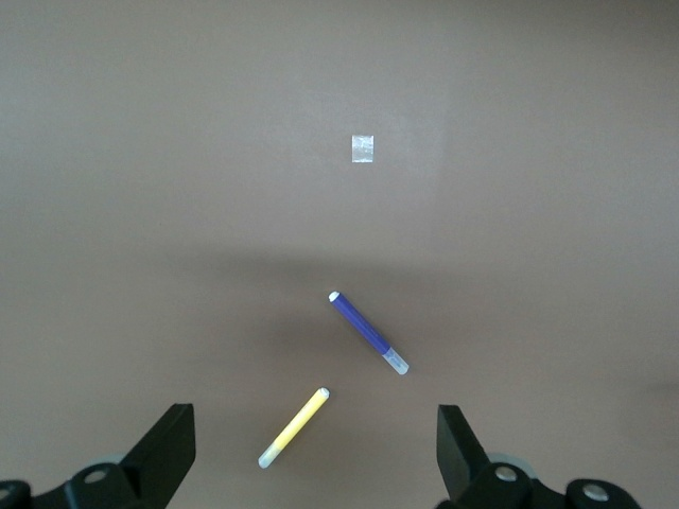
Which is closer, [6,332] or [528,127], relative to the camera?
[528,127]

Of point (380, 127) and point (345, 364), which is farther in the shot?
point (345, 364)

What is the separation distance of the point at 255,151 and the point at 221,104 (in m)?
0.063

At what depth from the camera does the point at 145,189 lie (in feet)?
1.559

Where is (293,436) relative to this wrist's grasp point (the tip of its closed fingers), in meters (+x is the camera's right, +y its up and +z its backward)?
(-0.052, -0.161, -0.352)

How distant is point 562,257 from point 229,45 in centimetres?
45.1

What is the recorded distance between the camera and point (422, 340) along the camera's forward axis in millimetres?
502

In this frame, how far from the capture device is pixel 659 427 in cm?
51.8

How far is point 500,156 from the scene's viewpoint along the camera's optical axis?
46.6cm

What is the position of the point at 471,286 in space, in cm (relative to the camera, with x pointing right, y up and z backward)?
(15.4, -3.3, -49.0)

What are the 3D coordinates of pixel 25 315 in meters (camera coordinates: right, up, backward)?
(-0.391, -0.070, -0.502)

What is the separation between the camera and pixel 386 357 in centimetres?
49.9

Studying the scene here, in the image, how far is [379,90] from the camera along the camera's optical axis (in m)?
0.455

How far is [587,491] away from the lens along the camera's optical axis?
0.095 meters

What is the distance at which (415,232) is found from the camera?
48.1 cm

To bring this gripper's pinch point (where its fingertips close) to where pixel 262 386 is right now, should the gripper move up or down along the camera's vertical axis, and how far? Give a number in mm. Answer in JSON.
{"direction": "down", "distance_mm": 97}

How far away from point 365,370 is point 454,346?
0.113 metres

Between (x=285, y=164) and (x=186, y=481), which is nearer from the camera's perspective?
(x=285, y=164)

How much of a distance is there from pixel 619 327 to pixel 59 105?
0.706 metres

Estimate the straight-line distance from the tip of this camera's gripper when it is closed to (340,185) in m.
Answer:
0.342

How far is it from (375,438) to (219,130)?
1.380 ft

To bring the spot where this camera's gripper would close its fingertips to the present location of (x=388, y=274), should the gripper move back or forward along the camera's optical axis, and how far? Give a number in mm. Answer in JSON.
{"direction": "forward", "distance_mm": 325}

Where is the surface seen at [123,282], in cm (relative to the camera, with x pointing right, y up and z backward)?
(-26.5, -2.8, -49.4)

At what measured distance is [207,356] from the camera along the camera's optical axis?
1.668 ft

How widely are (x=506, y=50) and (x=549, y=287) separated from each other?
0.903 ft
